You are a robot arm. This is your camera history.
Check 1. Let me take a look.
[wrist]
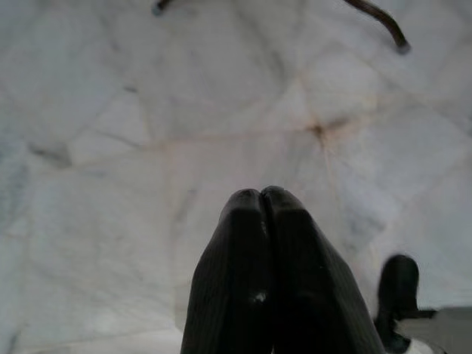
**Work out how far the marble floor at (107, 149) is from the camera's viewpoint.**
Around 794 mm

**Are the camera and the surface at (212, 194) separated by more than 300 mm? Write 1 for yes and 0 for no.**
1

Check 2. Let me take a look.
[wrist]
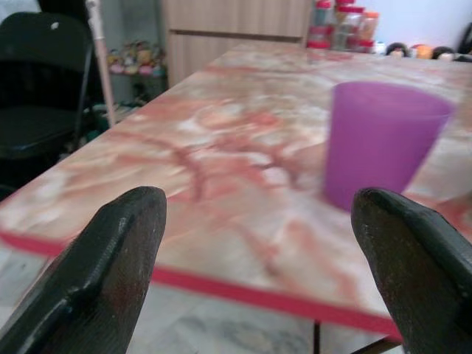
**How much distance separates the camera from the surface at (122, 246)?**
Around 65 mm

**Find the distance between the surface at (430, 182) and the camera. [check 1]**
Around 698 mm

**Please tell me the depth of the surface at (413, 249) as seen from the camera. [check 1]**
Around 654 mm

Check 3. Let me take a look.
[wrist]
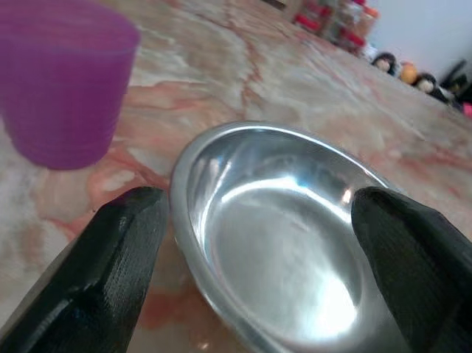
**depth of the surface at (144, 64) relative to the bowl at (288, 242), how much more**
Around 113 mm

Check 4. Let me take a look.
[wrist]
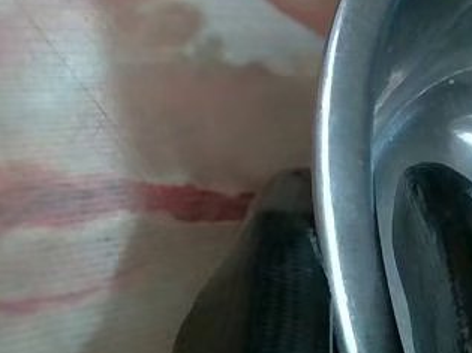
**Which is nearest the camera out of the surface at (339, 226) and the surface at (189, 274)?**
The surface at (339, 226)

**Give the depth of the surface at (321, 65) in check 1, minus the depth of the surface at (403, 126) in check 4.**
643 mm

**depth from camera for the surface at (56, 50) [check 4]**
Around 121 mm

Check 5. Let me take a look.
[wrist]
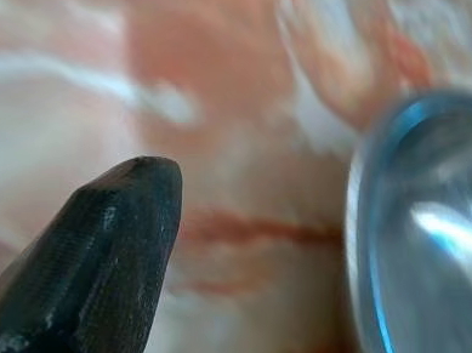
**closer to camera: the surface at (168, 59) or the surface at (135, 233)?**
The surface at (135, 233)

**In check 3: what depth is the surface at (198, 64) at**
Around 360 mm

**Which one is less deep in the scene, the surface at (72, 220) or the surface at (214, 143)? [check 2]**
The surface at (72, 220)

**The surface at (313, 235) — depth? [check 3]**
Around 206 mm

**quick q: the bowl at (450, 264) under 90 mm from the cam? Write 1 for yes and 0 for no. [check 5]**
0

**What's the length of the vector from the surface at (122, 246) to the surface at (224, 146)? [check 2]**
Around 244 mm

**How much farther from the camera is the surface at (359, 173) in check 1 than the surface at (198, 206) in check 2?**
484 mm

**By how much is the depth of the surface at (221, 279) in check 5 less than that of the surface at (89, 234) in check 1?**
576 mm

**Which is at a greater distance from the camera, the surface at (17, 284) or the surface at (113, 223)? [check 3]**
The surface at (17, 284)

